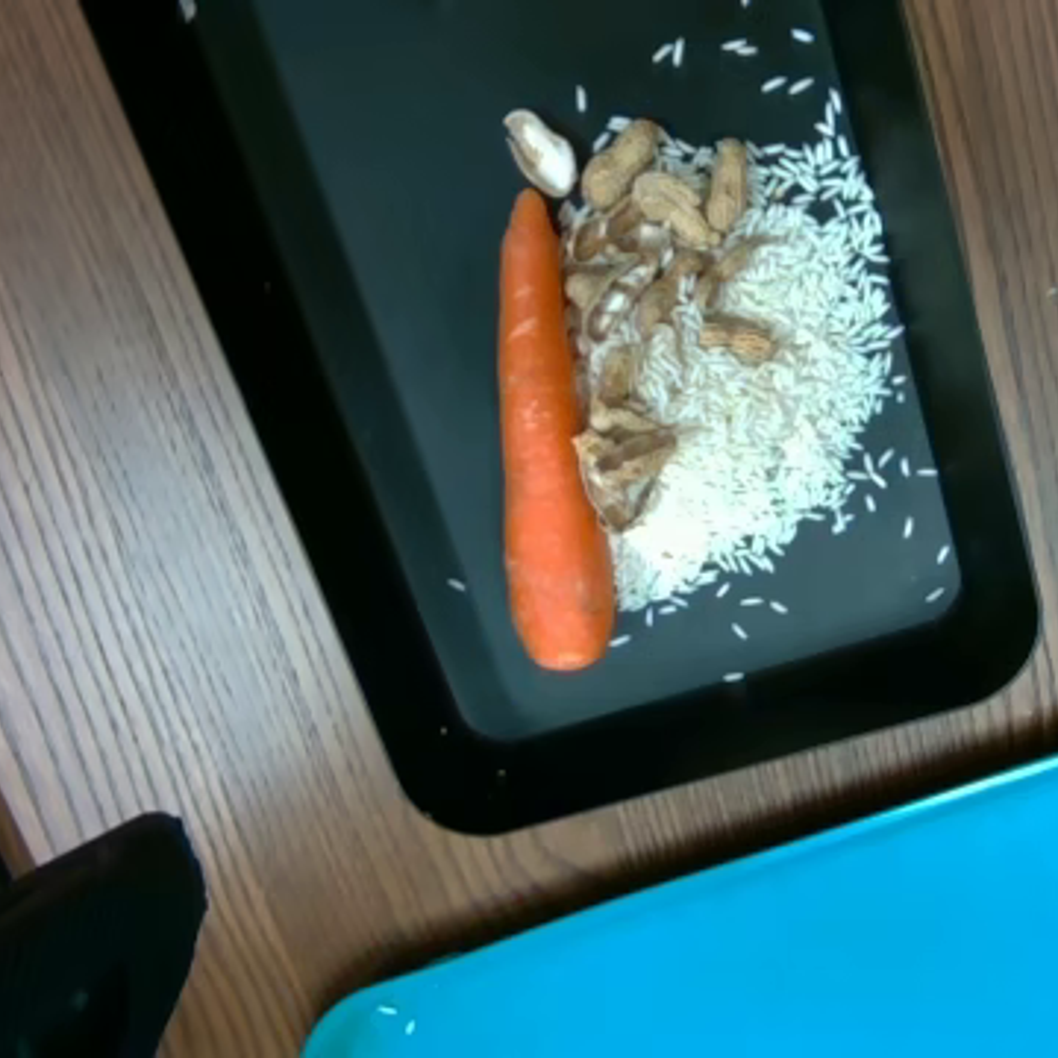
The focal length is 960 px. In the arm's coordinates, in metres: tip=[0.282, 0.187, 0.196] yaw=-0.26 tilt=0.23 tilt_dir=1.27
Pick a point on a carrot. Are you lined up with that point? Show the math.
Carrot: at (556, 556)
Spot straight below the gripper: (648, 510)
Offset right in the image ≈ -0.026 m
Offset up in the image ≈ -0.013 m
Image right, in the arm's axes = (cos(yaw), sin(yaw)) = (cos(-0.26), sin(-0.26)) = (0.966, -0.257)
Image up, in the arm's axes = (-sin(yaw), cos(yaw)) = (0.257, 0.966)
Move = offset right × image right + offset up × image up = -0.026 × (0.966, -0.257) + (-0.013) × (0.257, 0.966) = (-0.028, -0.006) m
New position = tip + move = (0.282, 0.187) + (-0.028, -0.006) = (0.254, 0.181) m
Length of the move = √((-0.028)² + (-0.006)²) = 0.029 m
Lined up (within 0.02 m)? 0.029 ≥ 0.02, so no
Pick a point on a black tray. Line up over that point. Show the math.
Black tray: at (315, 107)
Spot straight below the gripper: (648, 510)
Offset right in the image ≈ -0.094 m
Offset up in the image ≈ 0.109 m
Image right, in the arm's axes = (cos(yaw), sin(yaw)) = (cos(-0.26), sin(-0.26)) = (0.966, -0.257)
Image up, in the arm's axes = (-sin(yaw), cos(yaw)) = (0.257, 0.966)
Move = offset right × image right + offset up × image up = -0.094 × (0.966, -0.257) + 0.109 × (0.257, 0.966) = (-0.063, 0.129) m
New position = tip + move = (0.282, 0.187) + (-0.063, 0.129) = (0.219, 0.316) m
Length of the move = √((-0.063)² + 0.129²) = 0.144 m
Lined up before the move (within 0.02 m)? 0.144 ≥ 0.02, so no
